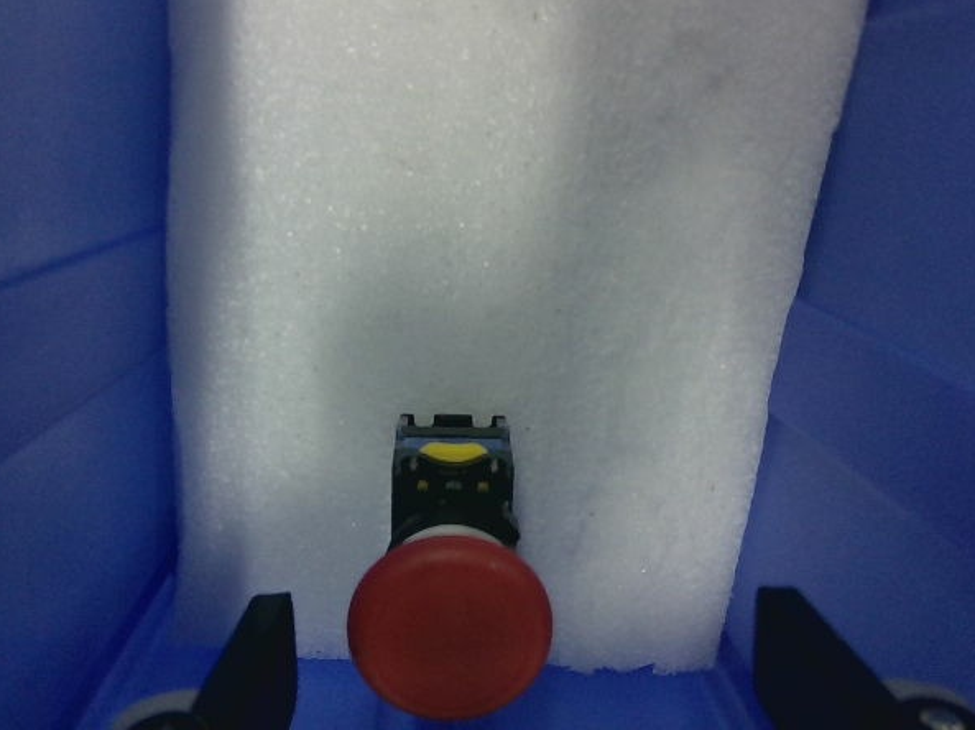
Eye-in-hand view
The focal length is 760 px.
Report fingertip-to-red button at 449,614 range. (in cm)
2.8 centimeters
